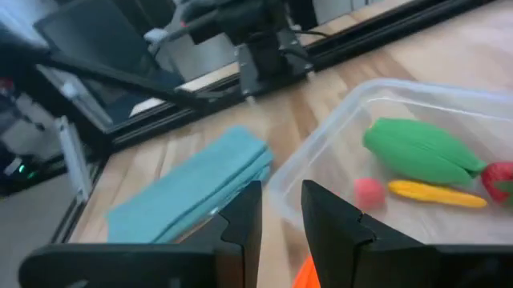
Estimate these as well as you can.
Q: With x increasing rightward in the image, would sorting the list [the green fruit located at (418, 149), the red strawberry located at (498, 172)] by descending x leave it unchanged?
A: no
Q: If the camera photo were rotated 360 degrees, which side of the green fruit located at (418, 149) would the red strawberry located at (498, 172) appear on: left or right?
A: right
